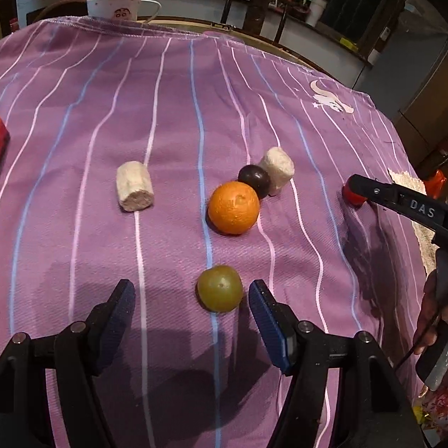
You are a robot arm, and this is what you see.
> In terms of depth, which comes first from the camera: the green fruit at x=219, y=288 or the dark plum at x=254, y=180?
the green fruit
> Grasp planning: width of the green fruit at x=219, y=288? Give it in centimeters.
about 2.6 cm
